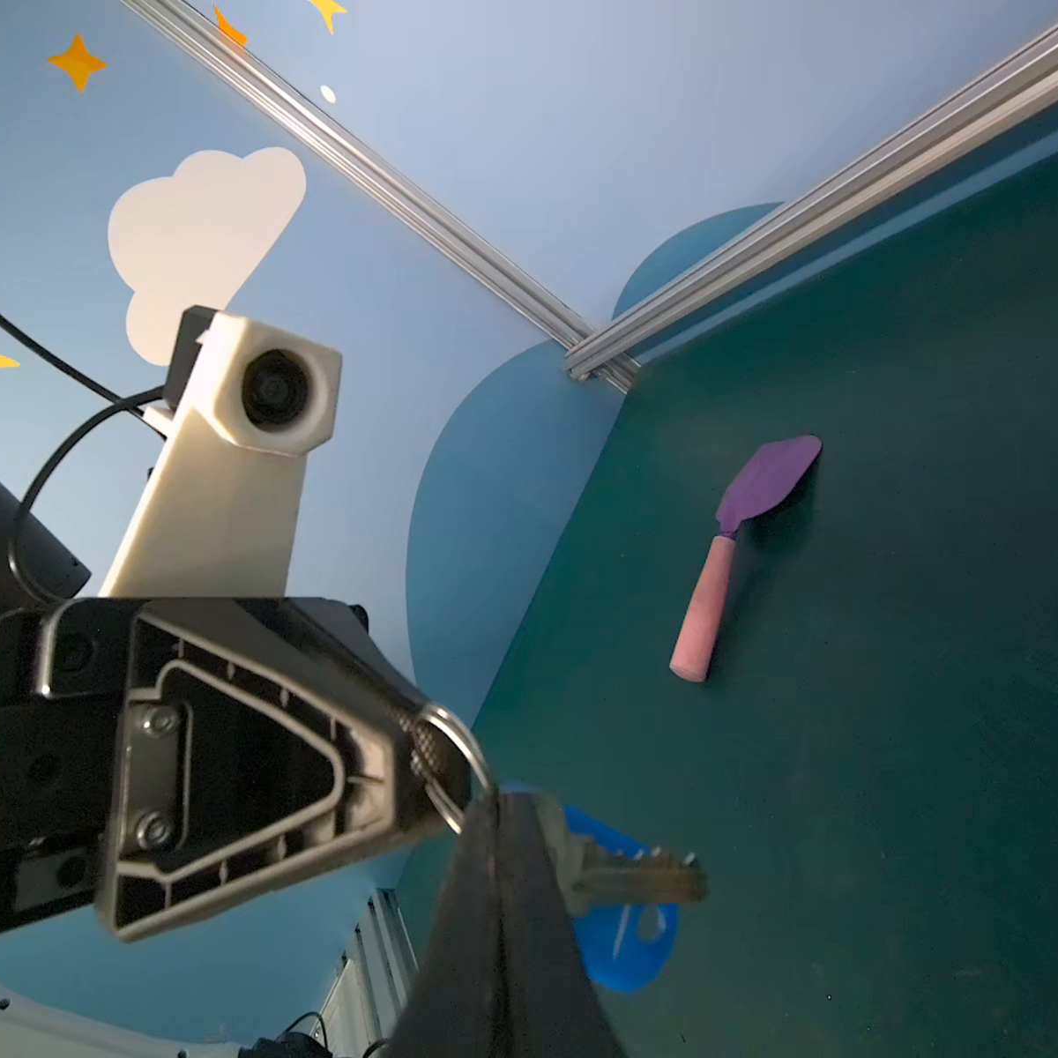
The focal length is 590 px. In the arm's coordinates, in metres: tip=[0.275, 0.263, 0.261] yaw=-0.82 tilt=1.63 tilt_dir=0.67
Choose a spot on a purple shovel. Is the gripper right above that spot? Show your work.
Purple shovel: pixel (777, 468)
Going straight down, the gripper lands at: (587, 882)
Gap right in the picture ~ 0.077 m
Gap up in the picture ~ 0.361 m
Picture right, in the arm's axes = (cos(yaw), sin(yaw)) = (cos(-0.82), sin(-0.82)) = (0.682, -0.731)
Picture up, in the arm's axes = (-sin(yaw), cos(yaw)) = (0.731, 0.682)
Move = gap right * picture right + gap up * picture up = 0.077 * (0.682, -0.731) + 0.361 * (0.731, 0.682) = (0.316, 0.190) m
New position = tip + move = (0.275, 0.263) + (0.316, 0.190) = (0.591, 0.453) m
Length of the move = sqrt(0.316**2 + 0.190**2) = 0.369 m
Lined up (within 0.02 m)? 0.369 >= 0.02, so no
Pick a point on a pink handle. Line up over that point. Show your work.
Pink handle: pixel (694, 644)
Going straight down, the gripper lands at: (587, 882)
Gap right in the picture ~ -0.047 m (measured parallel to the ground, though from here the point appears right of the landing spot)
Gap up in the picture ~ 0.285 m
Picture right, in the arm's axes = (cos(yaw), sin(yaw)) = (cos(-0.82), sin(-0.82)) = (0.682, -0.731)
Picture up, in the arm's axes = (-sin(yaw), cos(yaw)) = (0.731, 0.682)
Move = gap right * picture right + gap up * picture up = -0.047 * (0.682, -0.731) + 0.285 * (0.731, 0.682) = (0.176, 0.229) m
New position = tip + move = (0.275, 0.263) + (0.176, 0.229) = (0.451, 0.492) m
Length of the move = sqrt(0.176**2 + 0.229**2) = 0.289 m
Lined up before the move (within 0.02 m)? 0.289 >= 0.02, so no
